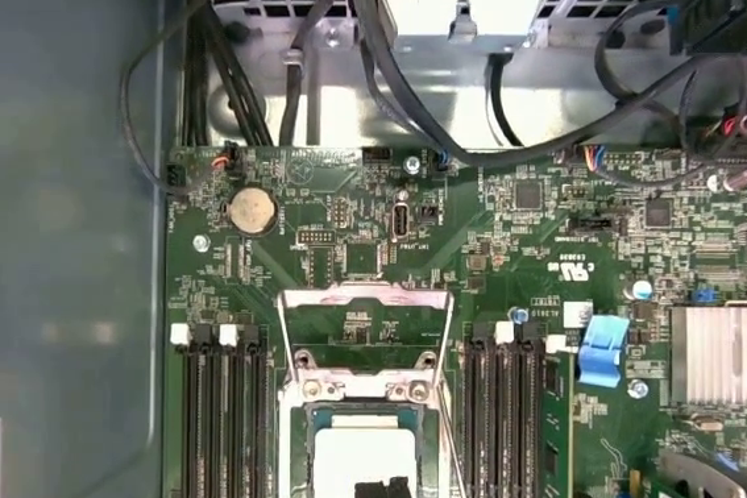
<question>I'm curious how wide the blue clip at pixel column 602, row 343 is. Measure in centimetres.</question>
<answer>1.6cm</answer>
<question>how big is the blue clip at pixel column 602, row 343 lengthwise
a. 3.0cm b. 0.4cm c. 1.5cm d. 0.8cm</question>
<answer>a</answer>
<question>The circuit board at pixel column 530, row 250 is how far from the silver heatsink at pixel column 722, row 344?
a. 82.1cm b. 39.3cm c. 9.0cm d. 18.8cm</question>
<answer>c</answer>
